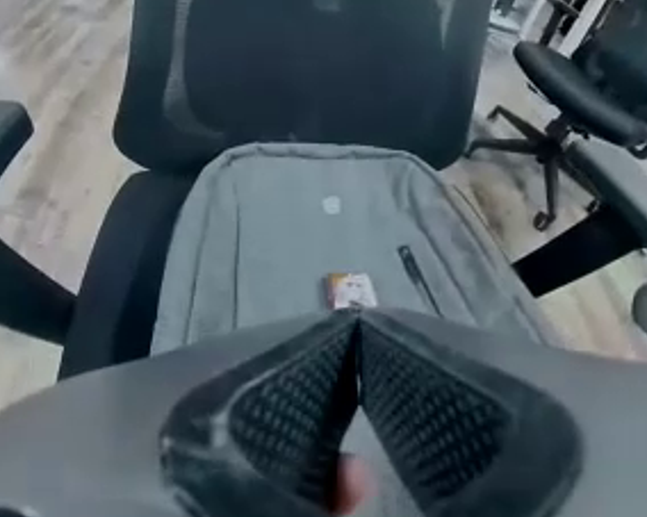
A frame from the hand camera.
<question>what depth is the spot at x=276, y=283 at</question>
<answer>About 32.3 cm.</answer>
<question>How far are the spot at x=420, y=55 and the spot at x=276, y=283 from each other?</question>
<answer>About 31.6 cm, straight-line.</answer>
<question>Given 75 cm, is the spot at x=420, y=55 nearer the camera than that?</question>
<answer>Yes.</answer>
